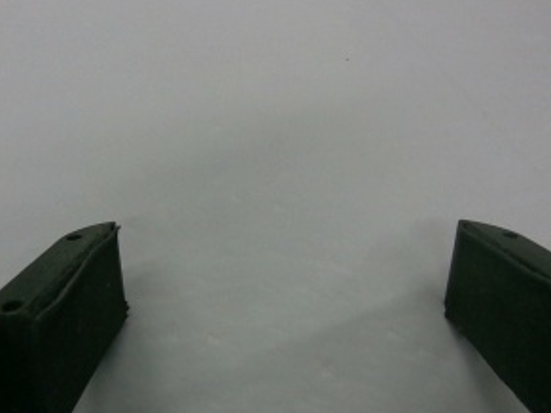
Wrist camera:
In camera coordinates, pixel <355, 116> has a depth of 13 cm.
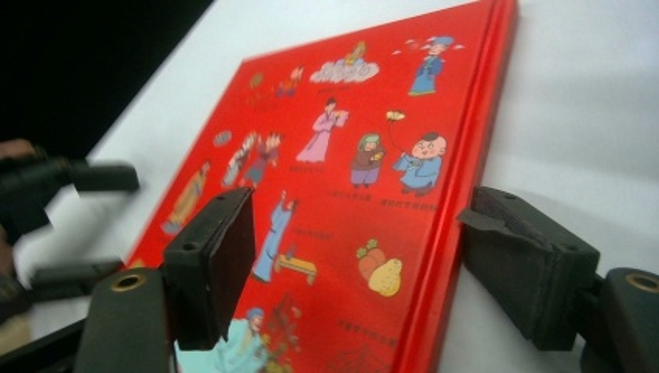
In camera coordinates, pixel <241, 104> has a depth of 20 cm.
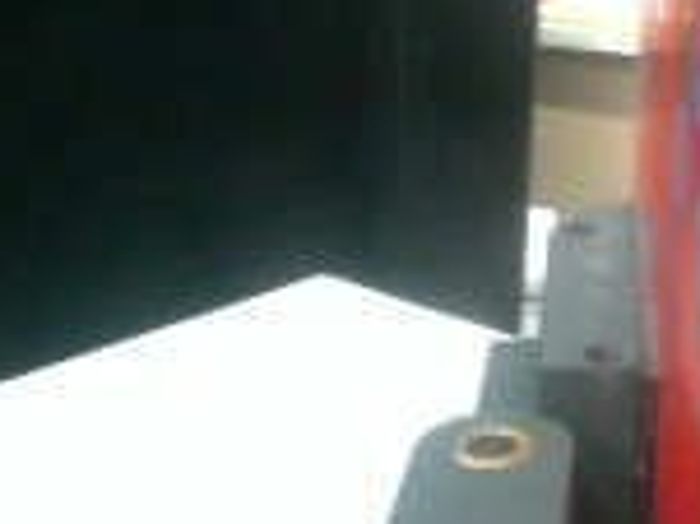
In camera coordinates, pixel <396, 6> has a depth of 161 cm.
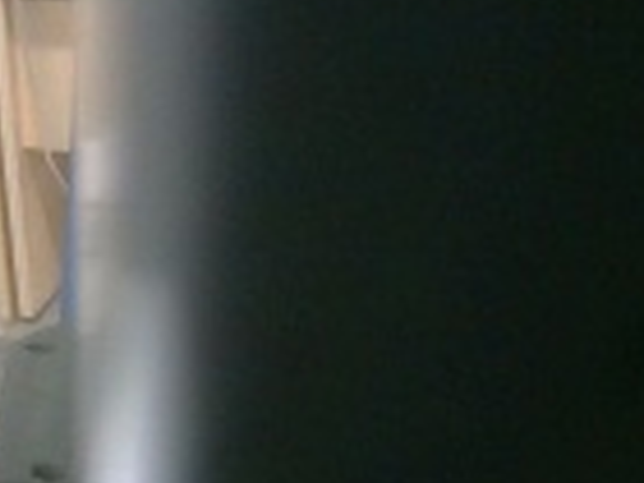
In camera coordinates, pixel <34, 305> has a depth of 166 cm.
